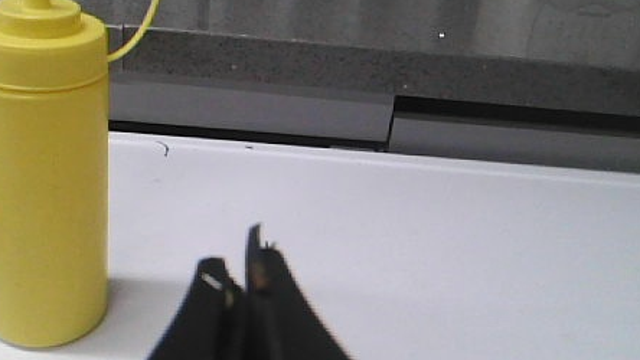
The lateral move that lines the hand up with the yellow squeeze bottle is 8.5 centimeters left.
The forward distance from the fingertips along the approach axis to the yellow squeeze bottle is 19.2 centimeters.
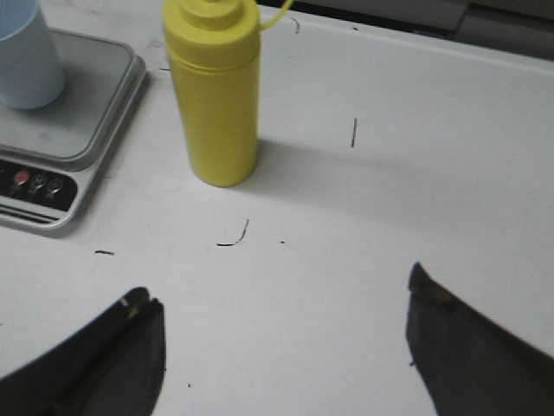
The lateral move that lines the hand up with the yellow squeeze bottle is 4.1 centimeters left.
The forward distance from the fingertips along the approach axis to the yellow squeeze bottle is 17.4 centimeters.
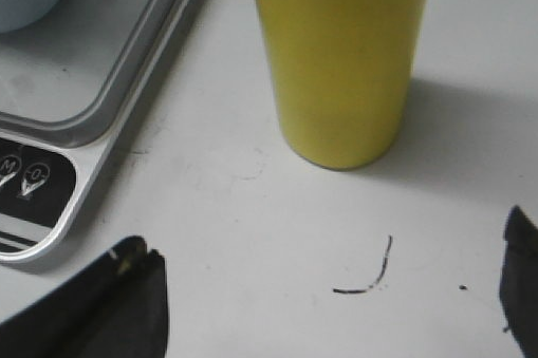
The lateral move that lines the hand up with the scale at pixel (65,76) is 12.3 centimeters left.
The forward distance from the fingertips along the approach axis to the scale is 14.0 centimeters.
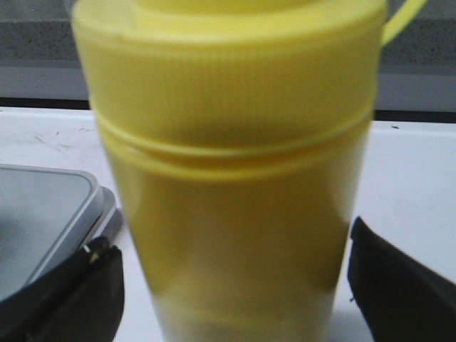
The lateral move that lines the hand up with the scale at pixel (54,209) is 10.4 centimeters left.
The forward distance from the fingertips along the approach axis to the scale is 8.6 centimeters.
